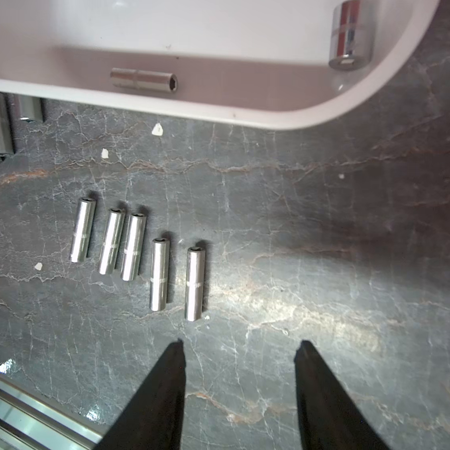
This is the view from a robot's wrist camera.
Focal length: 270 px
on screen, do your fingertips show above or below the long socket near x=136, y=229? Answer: below
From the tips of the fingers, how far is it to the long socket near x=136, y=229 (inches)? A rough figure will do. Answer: approx 5 inches
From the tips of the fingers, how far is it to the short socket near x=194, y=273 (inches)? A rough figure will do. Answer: approx 4 inches
